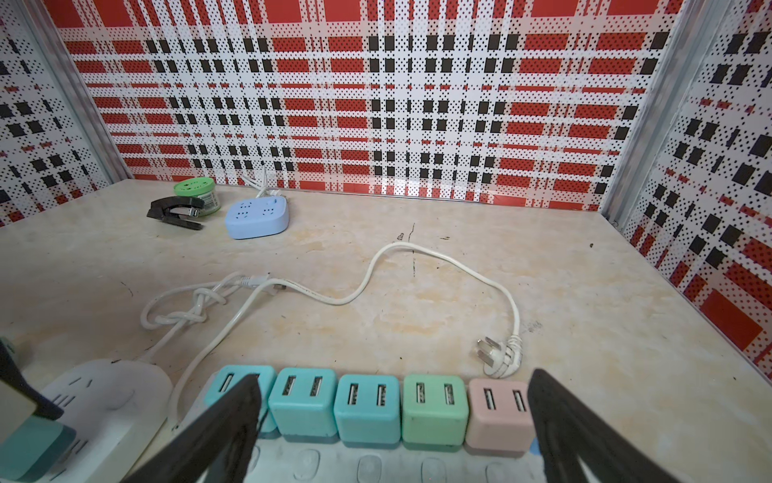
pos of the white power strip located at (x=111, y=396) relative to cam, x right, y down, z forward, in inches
-8.8, 4.8, 8.5
